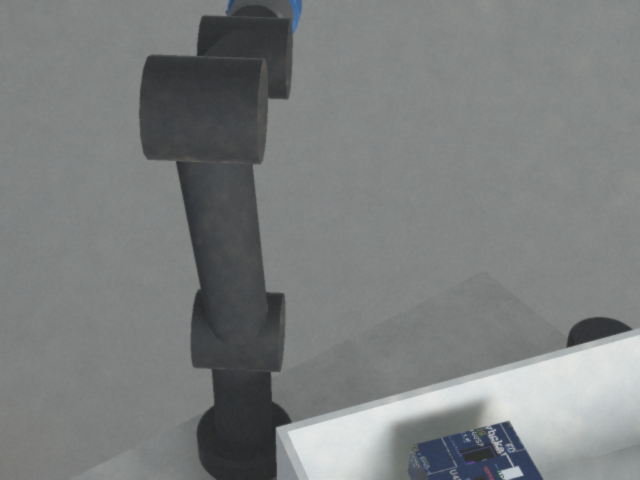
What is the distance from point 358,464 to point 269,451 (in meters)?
0.127

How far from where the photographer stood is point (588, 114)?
3333 mm

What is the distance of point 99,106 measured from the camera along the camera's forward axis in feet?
11.002

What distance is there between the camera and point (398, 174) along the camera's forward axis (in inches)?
122.31

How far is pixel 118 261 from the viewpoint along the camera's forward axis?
282.8cm

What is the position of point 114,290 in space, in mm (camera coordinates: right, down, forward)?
(-480, 118, 2747)

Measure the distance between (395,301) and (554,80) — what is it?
1.099 m

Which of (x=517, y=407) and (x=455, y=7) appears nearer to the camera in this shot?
(x=517, y=407)

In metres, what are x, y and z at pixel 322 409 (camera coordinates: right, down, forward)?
(0.003, 0.181, 1.256)

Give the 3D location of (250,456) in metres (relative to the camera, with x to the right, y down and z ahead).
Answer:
(-0.069, 0.214, 1.161)

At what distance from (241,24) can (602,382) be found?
0.481m

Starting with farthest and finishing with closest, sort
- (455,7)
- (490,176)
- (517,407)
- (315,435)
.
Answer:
1. (455,7)
2. (490,176)
3. (517,407)
4. (315,435)

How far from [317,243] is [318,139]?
44.8cm

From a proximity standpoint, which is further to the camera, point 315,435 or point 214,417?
point 214,417

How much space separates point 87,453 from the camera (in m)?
2.368

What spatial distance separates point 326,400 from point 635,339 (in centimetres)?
34.1

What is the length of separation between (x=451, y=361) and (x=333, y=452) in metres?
0.302

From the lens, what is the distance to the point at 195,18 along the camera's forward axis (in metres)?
3.752

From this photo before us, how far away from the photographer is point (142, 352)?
2.590 meters

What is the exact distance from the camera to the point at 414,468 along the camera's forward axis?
3.336ft

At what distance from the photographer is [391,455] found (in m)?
1.081

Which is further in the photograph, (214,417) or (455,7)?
(455,7)

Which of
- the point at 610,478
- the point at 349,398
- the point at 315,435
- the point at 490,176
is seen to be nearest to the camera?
the point at 315,435
